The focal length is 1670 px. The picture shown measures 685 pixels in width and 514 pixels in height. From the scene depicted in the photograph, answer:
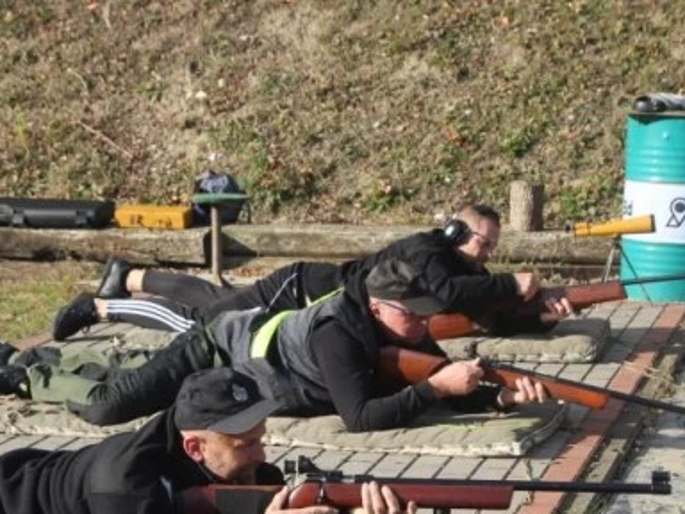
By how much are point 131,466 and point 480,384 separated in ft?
10.3

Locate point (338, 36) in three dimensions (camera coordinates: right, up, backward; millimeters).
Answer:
(-45, 2148, -16417)

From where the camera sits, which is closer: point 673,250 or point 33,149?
point 673,250

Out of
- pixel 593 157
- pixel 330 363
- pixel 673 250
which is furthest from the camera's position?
pixel 593 157

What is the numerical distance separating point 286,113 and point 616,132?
3.11 meters

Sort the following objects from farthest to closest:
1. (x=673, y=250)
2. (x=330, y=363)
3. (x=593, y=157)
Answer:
(x=593, y=157), (x=673, y=250), (x=330, y=363)

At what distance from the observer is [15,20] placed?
17.4 metres

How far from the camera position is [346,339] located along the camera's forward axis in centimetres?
801

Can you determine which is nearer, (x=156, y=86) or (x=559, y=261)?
(x=559, y=261)

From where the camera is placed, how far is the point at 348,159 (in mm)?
15303

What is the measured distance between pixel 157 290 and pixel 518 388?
3.56 metres

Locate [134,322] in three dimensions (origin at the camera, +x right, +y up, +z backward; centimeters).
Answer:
(-132, -41, -1055)

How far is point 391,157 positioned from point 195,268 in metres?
2.51

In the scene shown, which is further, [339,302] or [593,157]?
[593,157]

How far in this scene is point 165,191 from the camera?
51.1ft

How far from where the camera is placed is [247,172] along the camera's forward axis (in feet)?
50.4

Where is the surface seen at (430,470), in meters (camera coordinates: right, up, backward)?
(0.41, -0.99, -7.71)

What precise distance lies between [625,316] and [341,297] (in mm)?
3770

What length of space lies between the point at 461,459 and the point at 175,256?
238 inches

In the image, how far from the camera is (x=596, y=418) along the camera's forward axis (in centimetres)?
869

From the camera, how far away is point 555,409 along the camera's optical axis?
858 cm

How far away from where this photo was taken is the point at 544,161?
48.9ft

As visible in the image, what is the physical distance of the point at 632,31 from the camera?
15.8 metres
